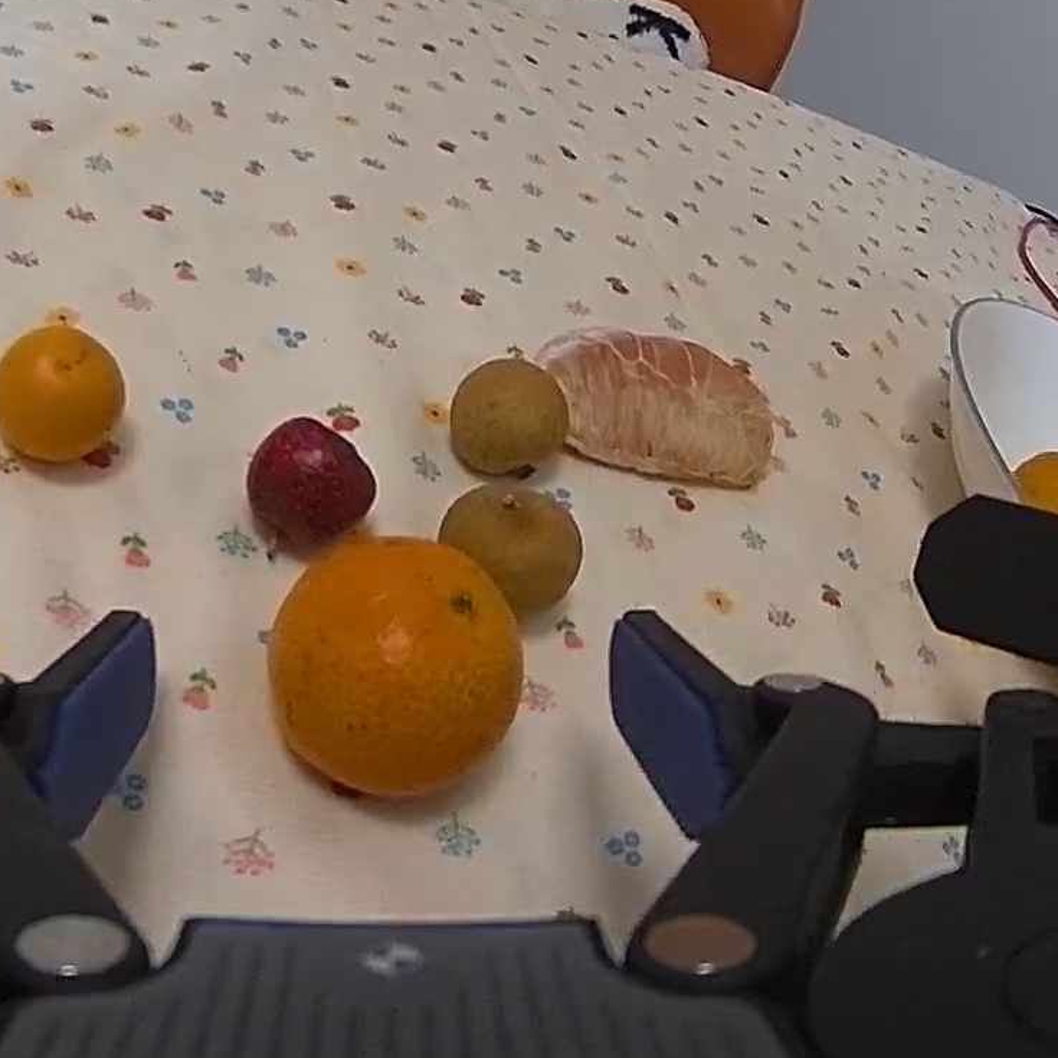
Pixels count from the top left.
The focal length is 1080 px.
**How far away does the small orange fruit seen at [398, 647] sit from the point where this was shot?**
149 millimetres

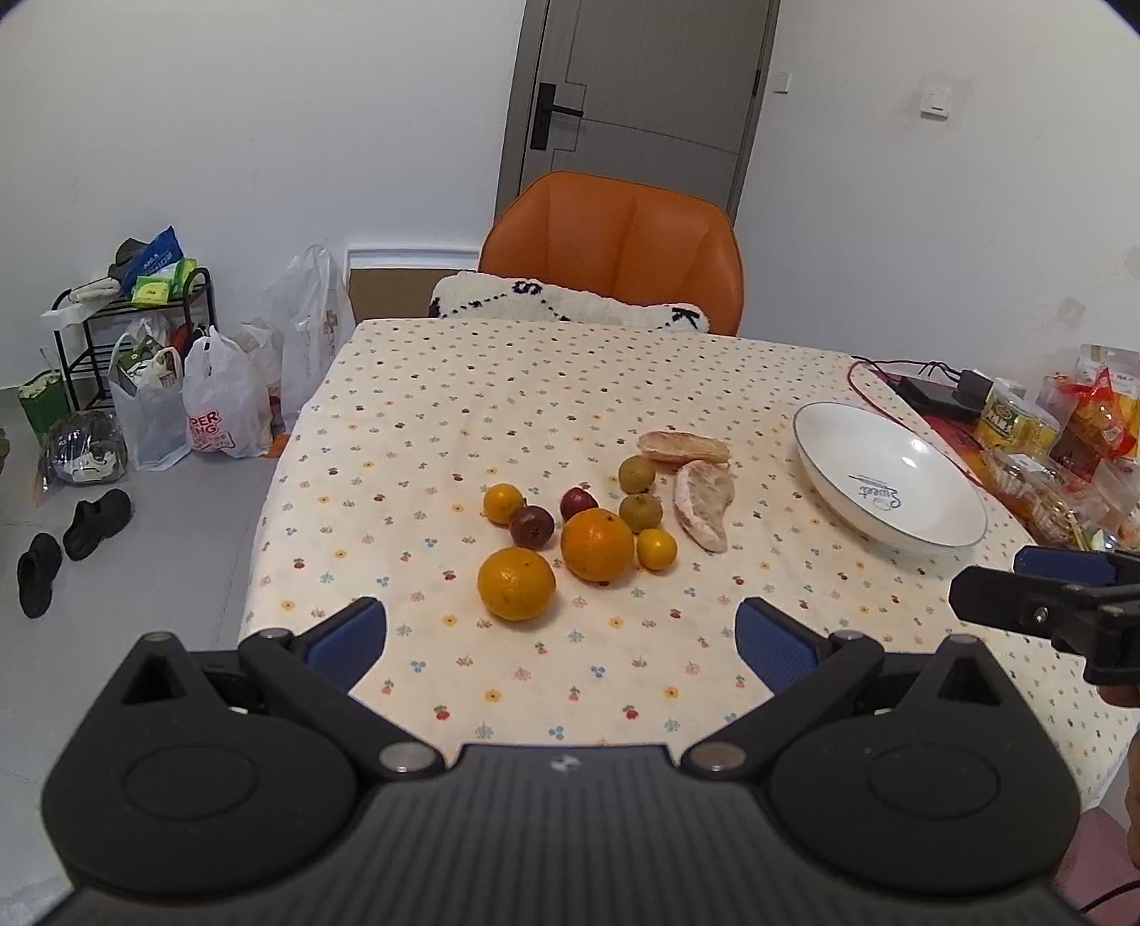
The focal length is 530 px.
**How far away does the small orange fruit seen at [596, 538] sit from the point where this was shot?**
290 millimetres

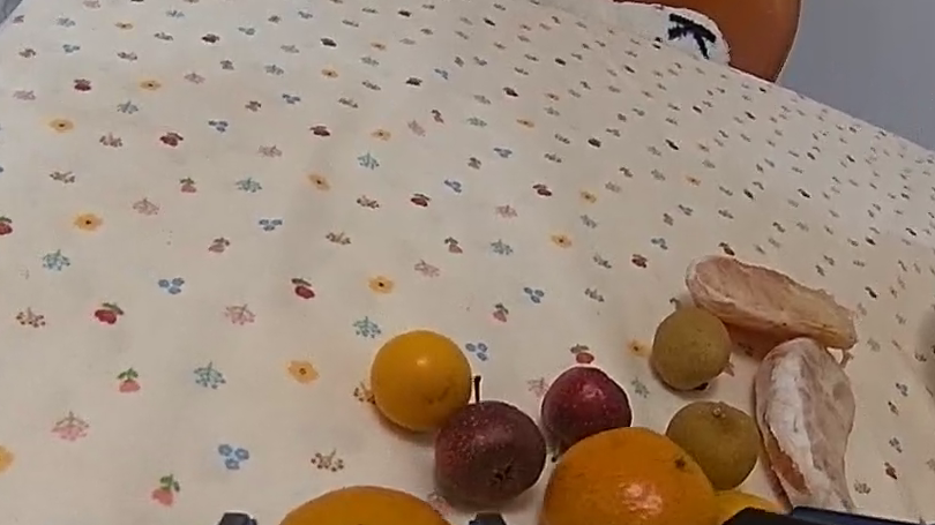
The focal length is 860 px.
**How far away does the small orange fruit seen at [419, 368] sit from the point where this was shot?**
208 millimetres

